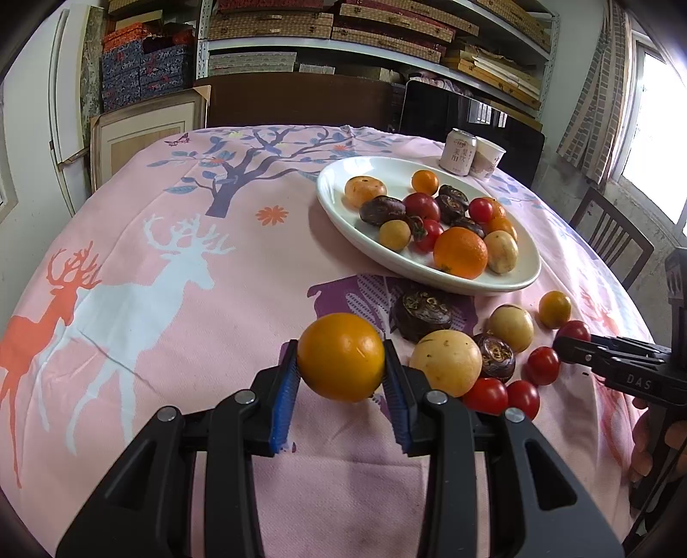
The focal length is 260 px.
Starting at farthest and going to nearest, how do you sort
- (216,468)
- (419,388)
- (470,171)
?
(470,171), (419,388), (216,468)

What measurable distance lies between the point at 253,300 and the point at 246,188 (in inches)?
7.13

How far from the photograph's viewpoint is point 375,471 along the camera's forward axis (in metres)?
0.110

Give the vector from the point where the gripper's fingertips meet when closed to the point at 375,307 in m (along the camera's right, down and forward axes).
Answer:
(0.027, -0.017, 0.062)

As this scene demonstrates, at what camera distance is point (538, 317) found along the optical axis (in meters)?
0.209

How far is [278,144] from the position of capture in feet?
1.444

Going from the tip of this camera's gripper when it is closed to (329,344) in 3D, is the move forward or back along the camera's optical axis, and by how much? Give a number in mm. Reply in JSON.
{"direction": "back", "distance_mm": 33}

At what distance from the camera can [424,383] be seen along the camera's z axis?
8.7 centimetres

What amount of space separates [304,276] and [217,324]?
0.076 metres

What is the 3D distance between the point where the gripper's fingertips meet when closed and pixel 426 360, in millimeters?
47

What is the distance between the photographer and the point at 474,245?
0.185 m

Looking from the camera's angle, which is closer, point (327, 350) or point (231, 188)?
point (327, 350)

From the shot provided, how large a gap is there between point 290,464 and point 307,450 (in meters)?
0.012

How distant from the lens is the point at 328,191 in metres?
0.250

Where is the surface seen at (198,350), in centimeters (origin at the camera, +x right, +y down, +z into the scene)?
(-8.7, 4.2, 14.3)

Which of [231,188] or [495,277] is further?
[231,188]

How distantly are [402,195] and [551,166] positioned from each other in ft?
5.345

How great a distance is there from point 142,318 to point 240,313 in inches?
2.93

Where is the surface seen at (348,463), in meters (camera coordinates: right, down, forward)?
(0.004, 0.093, 0.112)

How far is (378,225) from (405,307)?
9.3 cm

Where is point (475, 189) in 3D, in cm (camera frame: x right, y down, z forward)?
(19.7, -13.7, 33.2)

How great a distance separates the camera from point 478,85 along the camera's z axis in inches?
38.37

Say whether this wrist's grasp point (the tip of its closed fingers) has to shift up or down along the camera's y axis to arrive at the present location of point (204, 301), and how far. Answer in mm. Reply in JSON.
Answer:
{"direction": "up", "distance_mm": 22}

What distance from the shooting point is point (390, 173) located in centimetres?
33.9

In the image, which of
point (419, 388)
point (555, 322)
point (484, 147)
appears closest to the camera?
point (419, 388)

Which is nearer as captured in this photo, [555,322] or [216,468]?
[216,468]

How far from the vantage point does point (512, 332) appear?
160 mm
